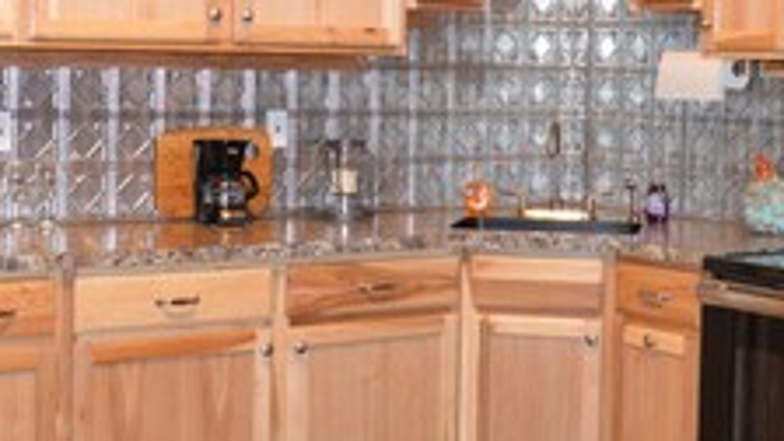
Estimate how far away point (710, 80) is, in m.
5.137
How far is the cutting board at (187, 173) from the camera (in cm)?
489.8
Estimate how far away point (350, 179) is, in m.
5.207
